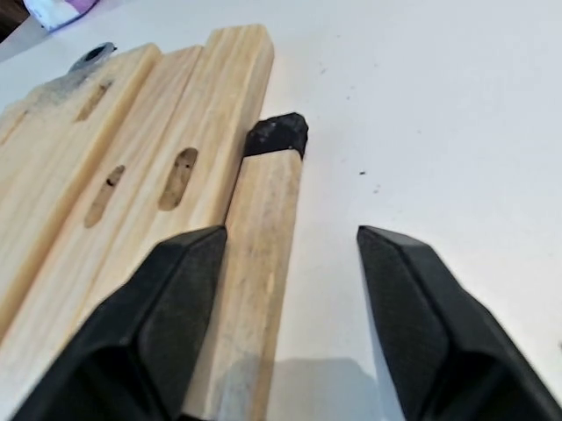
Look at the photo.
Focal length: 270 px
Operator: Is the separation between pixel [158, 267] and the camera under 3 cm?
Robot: no
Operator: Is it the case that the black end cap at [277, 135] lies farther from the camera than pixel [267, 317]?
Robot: yes
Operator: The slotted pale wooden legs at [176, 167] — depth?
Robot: 11.8 cm
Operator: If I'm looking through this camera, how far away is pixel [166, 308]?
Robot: 6.1 cm
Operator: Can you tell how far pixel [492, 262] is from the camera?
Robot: 8.1 cm
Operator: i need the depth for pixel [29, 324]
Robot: 10.1 cm
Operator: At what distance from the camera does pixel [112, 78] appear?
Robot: 17.1 cm
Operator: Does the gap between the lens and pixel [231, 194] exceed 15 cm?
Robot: no
